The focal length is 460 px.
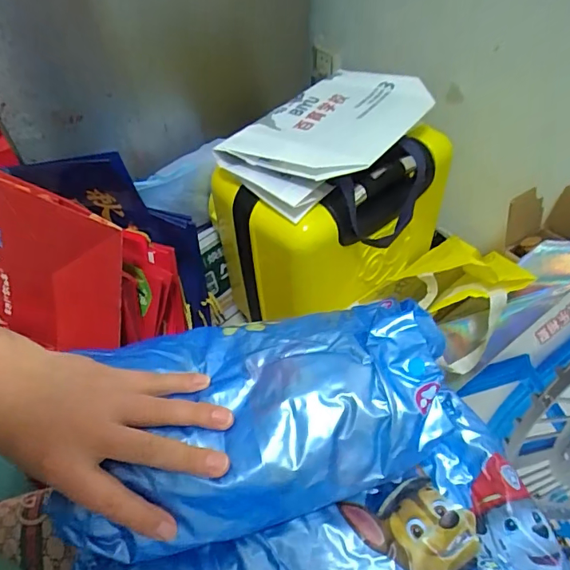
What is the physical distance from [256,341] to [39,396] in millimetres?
151

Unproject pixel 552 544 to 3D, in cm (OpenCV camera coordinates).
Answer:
(17.7, 17.1, 30.6)

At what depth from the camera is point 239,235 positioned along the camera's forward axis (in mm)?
754

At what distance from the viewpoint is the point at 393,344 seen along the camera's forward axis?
0.334 metres

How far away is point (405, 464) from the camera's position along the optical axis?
32.5 centimetres

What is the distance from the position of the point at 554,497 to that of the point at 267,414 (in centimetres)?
43.3

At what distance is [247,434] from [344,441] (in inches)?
2.55

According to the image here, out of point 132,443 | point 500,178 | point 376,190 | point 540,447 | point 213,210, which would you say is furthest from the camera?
point 500,178

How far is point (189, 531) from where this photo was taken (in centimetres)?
29.9

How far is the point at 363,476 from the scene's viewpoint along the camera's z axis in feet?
1.020

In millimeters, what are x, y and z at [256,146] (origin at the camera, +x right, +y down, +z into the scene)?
(-39, -188, 629)

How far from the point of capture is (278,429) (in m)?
0.306

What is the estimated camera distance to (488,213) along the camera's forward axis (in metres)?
0.992

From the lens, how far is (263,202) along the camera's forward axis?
610mm

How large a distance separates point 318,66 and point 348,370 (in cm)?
97.6

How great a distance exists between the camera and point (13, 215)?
0.617 metres

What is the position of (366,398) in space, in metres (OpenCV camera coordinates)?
(0.055, 0.077, 0.313)

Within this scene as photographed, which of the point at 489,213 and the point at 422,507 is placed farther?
the point at 489,213

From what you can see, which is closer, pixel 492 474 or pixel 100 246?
pixel 492 474

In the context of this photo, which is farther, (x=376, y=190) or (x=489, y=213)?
(x=489, y=213)

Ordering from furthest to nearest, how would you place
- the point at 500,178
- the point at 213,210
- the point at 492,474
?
the point at 500,178 > the point at 213,210 > the point at 492,474

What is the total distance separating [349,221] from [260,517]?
1.519ft

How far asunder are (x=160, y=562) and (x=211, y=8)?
595 mm
